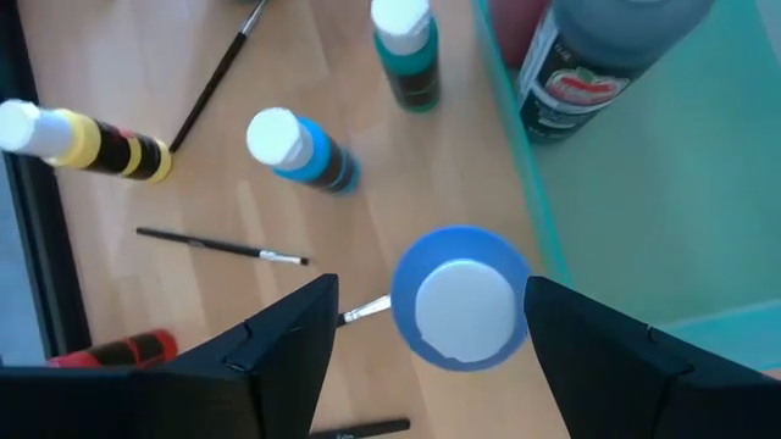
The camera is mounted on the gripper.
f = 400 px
[request] Would cropping away the left half of the photo leave the red bottle located at (508, 29) in it?
[reply] yes
[request] If the camera panned left, would the red bottle located at (508, 29)'s distance from the centre of the view grow?
[reply] yes
